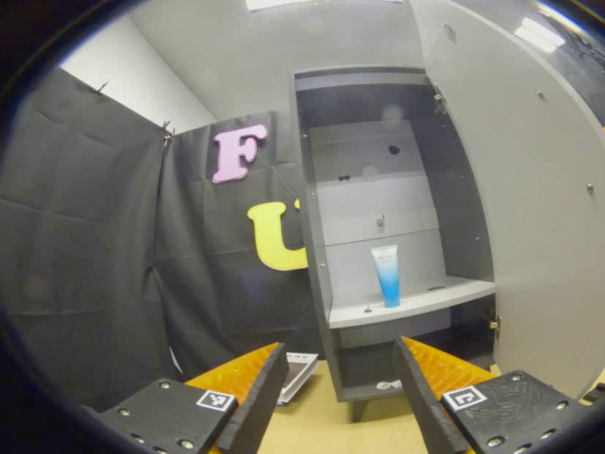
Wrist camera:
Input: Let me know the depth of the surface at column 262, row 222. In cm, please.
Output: 96
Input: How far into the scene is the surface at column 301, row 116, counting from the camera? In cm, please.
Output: 54
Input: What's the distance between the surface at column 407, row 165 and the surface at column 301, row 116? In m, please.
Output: 0.39
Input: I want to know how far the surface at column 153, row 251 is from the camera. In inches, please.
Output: 37
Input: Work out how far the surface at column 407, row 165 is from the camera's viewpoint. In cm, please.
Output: 69
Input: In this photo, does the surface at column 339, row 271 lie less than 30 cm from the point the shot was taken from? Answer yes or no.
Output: No
